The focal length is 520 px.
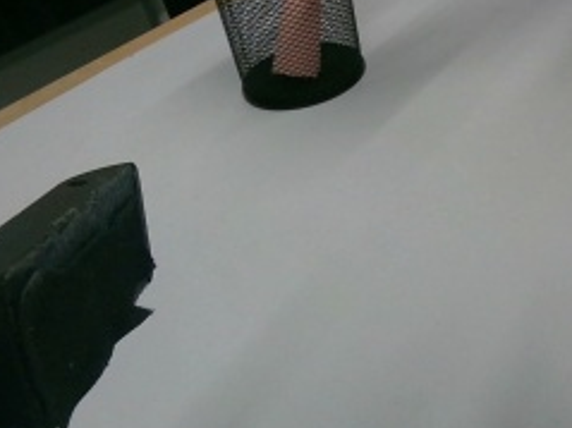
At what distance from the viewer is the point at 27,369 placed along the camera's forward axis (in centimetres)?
7.0

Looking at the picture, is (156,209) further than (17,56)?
No

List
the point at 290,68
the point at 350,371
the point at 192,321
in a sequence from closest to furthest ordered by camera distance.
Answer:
1. the point at 350,371
2. the point at 192,321
3. the point at 290,68

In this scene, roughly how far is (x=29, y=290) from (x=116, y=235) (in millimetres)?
20

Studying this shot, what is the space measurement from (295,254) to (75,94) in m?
0.294

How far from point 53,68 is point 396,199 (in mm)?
1736

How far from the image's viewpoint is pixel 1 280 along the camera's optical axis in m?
0.066

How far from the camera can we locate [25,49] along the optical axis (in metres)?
1.657

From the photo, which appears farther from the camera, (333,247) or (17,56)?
(17,56)

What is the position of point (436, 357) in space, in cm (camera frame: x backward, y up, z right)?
(-16.7, -4.7, 5.0)

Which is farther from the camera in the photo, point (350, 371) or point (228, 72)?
point (228, 72)

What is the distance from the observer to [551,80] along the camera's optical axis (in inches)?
10.84

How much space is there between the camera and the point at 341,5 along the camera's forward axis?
0.984 ft

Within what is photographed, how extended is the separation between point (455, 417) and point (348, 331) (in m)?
0.048

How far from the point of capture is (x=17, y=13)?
1.653 meters

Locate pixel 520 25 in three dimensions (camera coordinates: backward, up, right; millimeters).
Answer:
(-334, 128, 158)

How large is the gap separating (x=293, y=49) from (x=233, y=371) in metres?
0.192

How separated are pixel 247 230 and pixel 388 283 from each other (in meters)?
0.076

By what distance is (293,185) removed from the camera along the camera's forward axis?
261 millimetres

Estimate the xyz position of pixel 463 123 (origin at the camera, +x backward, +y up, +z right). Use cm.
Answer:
(-26.5, 4.8, 9.3)

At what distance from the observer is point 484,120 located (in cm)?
26.2

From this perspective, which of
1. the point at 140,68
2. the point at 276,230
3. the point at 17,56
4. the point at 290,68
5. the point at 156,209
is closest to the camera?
the point at 276,230

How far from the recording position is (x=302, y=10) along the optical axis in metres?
0.288
